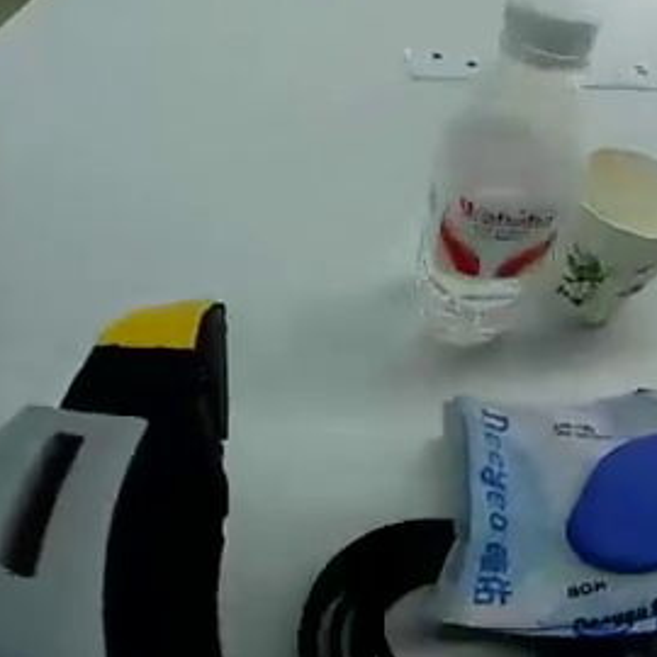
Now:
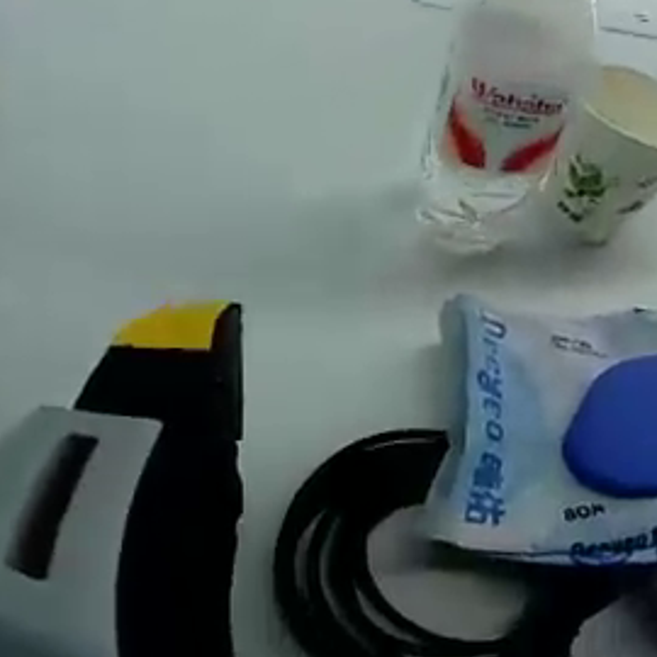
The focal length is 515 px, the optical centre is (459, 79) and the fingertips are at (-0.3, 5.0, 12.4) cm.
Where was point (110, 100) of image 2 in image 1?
[110, 193]
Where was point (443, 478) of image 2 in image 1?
[451, 565]
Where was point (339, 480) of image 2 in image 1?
[356, 565]
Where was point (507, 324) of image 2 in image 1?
[509, 417]
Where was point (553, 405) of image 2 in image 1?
[557, 490]
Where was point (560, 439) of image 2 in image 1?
[564, 522]
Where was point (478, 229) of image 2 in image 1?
[477, 324]
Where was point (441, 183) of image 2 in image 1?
[437, 287]
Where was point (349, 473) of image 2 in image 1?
[364, 558]
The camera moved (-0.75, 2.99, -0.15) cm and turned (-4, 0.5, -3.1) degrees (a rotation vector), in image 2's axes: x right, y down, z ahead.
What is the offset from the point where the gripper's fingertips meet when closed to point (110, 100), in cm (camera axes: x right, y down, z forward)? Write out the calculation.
Same point in image 1: (110, 193)
Lens distortion: too large to triangulate
Estimated depth ≈ 26.6 cm
Right of the camera ≈ -21.6 cm
Down from the camera ≈ 1.3 cm
Offset = (right, down, depth) - fingertips = (-21.6, 1.3, 26.6) - (-0.3, 5.0, 12.4) = (-21.3, -3.7, 14.2) cm
Between the fingers? no
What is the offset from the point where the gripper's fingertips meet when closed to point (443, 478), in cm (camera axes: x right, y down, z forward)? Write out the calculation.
Same point in image 1: (451, 565)
Lens distortion: too large to triangulate
Estimated depth ≈ 12.8 cm
Right of the camera ≈ -0.5 cm
Down from the camera ≈ 12.7 cm
Offset = (right, down, depth) - fingertips = (-0.5, 12.7, 12.8) - (-0.3, 5.0, 12.4) = (-0.2, 7.7, 0.4) cm
Between the fingers? no
